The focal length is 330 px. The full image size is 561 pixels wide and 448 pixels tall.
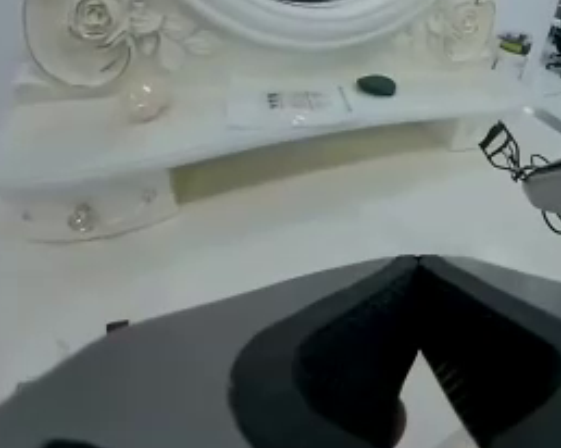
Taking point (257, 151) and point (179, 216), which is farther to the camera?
point (257, 151)

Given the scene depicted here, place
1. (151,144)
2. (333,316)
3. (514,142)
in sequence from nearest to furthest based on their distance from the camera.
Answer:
(333,316) < (151,144) < (514,142)

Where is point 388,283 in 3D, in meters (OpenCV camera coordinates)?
(0.029, 0.018, 0.095)

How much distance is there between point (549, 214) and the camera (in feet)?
1.156

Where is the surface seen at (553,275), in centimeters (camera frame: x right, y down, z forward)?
(28.8, 8.2, 29.7)

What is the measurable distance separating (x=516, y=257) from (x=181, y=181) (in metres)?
0.403

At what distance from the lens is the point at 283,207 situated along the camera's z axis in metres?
0.397

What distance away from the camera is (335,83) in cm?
40.5

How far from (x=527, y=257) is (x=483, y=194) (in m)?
0.110

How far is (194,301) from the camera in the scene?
1.062ft

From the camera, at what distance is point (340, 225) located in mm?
376

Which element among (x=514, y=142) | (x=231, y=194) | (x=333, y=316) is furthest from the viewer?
(x=514, y=142)

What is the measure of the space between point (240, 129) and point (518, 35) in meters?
0.548

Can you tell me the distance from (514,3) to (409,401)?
25.16 inches

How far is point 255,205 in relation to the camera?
400mm

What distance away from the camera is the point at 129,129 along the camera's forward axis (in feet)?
1.110

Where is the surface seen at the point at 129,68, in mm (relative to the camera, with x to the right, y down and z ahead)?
(-179, -156, 354)

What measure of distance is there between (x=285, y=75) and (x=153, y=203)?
219 mm

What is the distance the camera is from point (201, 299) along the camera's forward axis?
0.325m

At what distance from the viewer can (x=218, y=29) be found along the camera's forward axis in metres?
0.345

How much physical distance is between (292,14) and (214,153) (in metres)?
0.187

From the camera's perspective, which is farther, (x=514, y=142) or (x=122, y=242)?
(x=514, y=142)

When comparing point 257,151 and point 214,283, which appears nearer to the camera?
point 214,283
